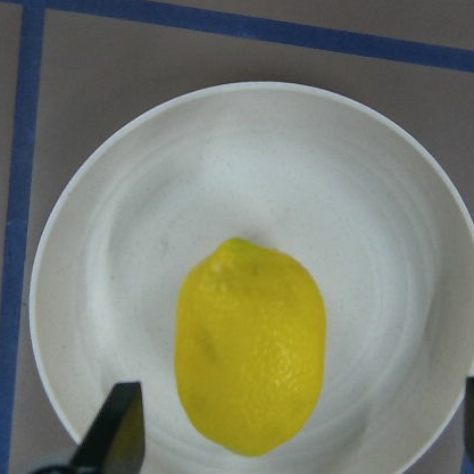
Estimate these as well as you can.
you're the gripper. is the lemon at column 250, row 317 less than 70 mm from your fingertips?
Yes
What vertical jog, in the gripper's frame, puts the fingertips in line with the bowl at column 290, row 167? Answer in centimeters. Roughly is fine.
Up by 6 cm
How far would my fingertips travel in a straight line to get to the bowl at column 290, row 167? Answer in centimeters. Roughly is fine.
11 cm
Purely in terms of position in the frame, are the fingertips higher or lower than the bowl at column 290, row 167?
Lower
